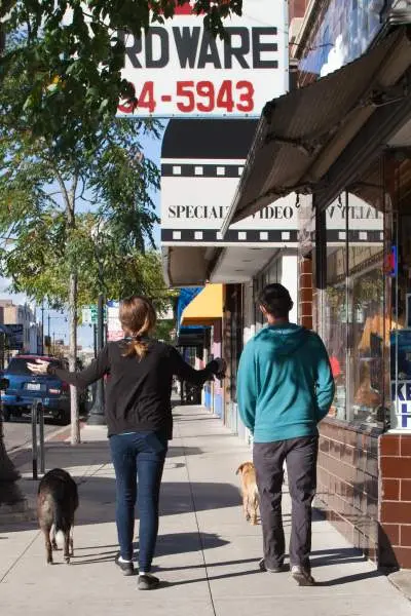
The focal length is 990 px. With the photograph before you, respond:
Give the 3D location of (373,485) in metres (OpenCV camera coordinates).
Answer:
(1.12, 1.19, 6.64)

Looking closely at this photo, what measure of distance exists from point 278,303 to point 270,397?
0.62m

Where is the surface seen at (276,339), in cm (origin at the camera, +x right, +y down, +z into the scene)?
(46, 20, 636)

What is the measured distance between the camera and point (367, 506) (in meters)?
6.84

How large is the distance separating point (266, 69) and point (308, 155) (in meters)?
2.26

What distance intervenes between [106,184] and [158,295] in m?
30.7

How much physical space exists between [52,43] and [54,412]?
64.5ft

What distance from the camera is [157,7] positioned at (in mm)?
7613

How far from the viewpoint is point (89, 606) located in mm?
5836

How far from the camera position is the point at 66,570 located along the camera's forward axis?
687 centimetres

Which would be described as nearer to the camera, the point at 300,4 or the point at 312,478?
the point at 312,478

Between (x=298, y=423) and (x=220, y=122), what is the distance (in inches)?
274

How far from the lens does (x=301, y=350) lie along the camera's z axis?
634cm

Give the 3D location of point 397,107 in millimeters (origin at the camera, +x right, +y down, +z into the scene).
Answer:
(1259, -1320, 6523)

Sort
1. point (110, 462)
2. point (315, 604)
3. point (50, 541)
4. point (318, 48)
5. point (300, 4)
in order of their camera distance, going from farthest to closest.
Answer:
point (110, 462) → point (300, 4) → point (318, 48) → point (50, 541) → point (315, 604)

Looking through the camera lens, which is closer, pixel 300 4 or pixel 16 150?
pixel 300 4

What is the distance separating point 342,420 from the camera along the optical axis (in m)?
8.30

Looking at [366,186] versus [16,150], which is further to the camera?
[16,150]

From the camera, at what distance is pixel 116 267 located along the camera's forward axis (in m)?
18.1

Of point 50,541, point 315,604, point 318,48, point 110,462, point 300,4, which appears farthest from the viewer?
point 110,462

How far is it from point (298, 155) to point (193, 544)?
314 cm

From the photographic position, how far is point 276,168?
759 centimetres

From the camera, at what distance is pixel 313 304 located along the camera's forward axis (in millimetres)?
9758
